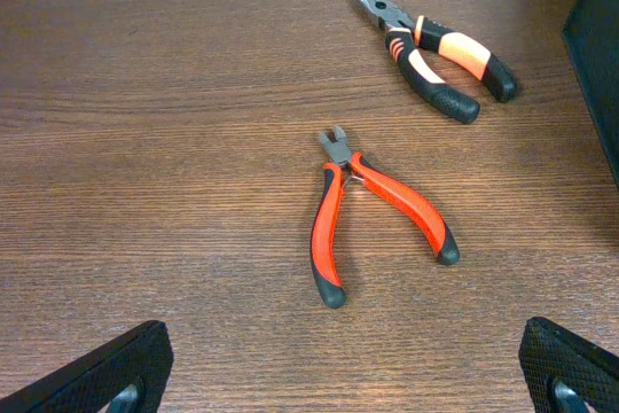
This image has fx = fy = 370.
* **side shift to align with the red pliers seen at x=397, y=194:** right 2.7 cm
